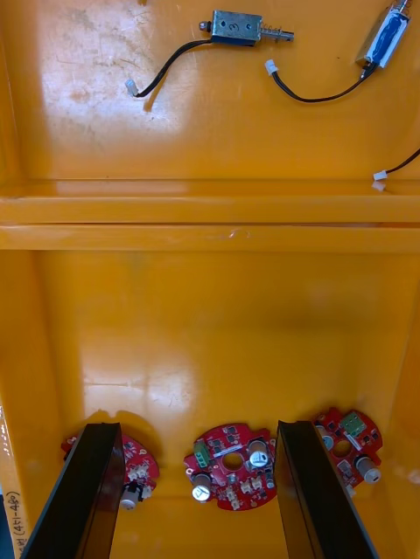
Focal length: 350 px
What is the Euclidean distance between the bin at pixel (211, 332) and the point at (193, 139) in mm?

148 mm

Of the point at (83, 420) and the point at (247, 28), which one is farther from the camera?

The point at (83, 420)

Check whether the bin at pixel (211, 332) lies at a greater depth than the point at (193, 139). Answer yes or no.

Yes

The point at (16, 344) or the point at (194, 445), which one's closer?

The point at (16, 344)

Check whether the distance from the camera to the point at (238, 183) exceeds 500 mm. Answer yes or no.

No

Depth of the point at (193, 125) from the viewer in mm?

235 mm

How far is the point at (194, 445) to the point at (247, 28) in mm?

326 mm

